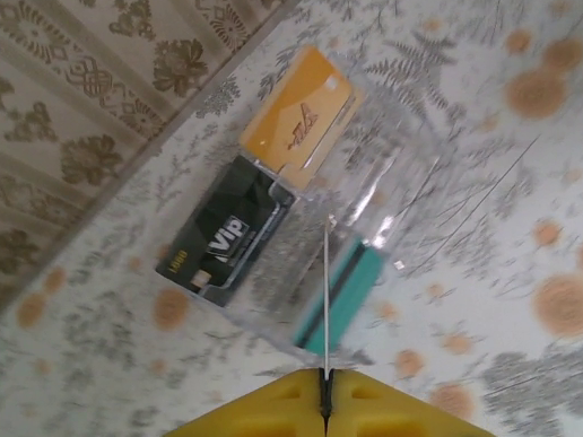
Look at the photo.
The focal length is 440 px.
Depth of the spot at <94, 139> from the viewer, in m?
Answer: 0.484
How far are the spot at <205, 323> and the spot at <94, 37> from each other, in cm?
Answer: 28.2
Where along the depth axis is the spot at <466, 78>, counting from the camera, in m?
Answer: 0.378
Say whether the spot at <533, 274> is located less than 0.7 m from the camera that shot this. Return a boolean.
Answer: True
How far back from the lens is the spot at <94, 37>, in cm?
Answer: 42.0
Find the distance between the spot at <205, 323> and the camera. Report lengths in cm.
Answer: 39.3
